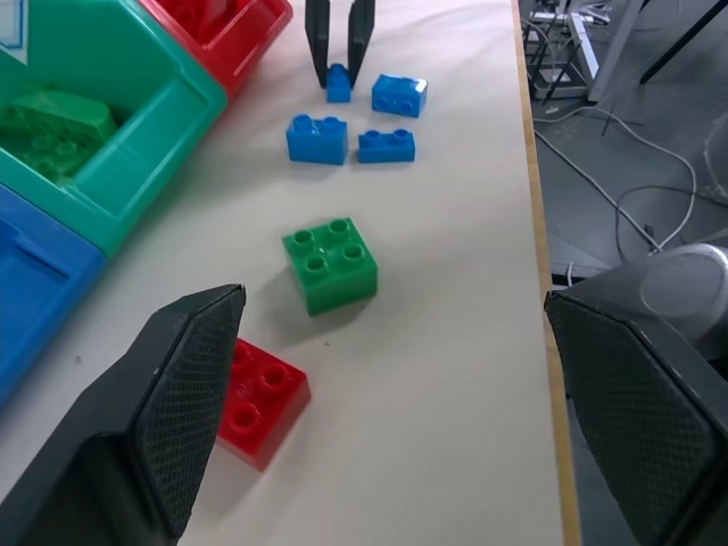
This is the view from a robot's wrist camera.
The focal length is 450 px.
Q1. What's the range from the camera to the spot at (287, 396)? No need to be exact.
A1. 6 in

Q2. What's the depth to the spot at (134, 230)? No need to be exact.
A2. 9 in

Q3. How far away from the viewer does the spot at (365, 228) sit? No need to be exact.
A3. 9 in

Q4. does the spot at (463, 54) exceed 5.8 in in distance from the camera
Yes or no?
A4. yes

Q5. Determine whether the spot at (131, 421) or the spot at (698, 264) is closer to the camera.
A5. the spot at (131, 421)

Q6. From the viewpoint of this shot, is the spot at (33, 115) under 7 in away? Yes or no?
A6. no

